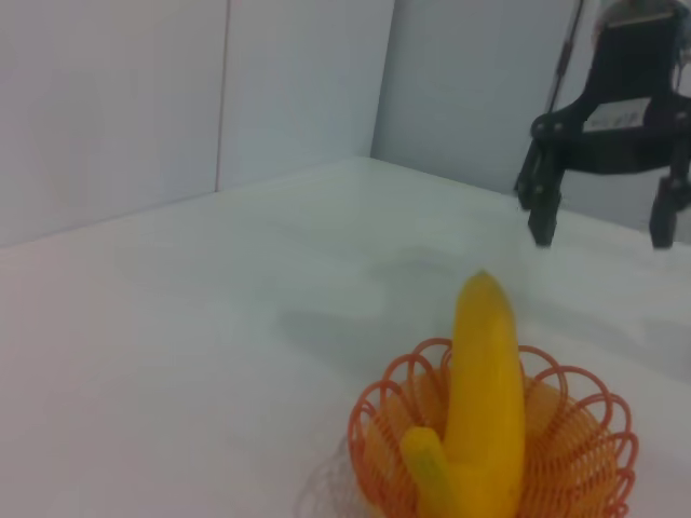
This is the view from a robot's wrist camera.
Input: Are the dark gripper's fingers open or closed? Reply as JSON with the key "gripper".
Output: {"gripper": "open"}
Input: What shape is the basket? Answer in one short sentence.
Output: The basket is round, with a looped rim.
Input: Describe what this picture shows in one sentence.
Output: An orange basket holding yellow, banana-like items sits on a white surface in front of pale wall panels, with a dark gripper at the upper right.
Input: Is the basket at (590,433) or pixel (292,148) the nearer one?
Output: the basket at (590,433)
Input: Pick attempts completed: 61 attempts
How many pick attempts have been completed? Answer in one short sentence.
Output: 61 pick attempts have been completed.
